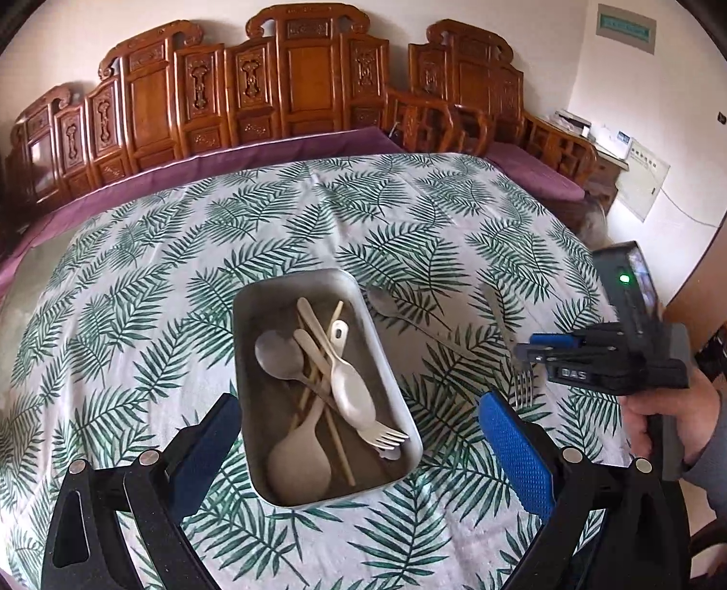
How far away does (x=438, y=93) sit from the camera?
1.16 meters

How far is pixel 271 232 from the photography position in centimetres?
43.2

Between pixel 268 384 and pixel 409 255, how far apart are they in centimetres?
25.5

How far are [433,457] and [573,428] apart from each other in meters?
0.17

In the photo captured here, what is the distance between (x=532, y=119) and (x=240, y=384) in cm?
175.7

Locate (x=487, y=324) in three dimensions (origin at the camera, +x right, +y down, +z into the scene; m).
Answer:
(0.149, 0.034, 0.334)

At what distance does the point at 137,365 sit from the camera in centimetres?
26.0

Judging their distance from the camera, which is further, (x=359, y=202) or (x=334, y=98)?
(x=334, y=98)

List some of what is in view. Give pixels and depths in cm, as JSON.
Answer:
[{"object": "grey tray", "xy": [385, 370], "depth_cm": 23.8}, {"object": "pale scoop", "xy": [298, 459], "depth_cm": 19.8}, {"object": "dark spoon", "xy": [277, 354], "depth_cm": 25.8}, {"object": "pale fork", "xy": [386, 436], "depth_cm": 21.9}, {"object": "pale spoon", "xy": [349, 388], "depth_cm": 24.0}]

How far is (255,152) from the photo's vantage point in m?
0.97

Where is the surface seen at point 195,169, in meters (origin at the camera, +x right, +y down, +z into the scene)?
(-0.610, -0.471, 0.892)

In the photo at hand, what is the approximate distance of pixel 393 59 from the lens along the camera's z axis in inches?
41.52

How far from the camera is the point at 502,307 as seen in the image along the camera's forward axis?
0.35m

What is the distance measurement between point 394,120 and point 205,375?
121.6 cm

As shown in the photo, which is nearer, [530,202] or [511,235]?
[511,235]

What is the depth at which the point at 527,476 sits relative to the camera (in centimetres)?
7.1

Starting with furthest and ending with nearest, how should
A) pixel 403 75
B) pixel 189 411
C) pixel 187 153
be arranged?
pixel 403 75
pixel 187 153
pixel 189 411

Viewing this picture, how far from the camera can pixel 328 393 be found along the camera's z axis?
25.3 centimetres
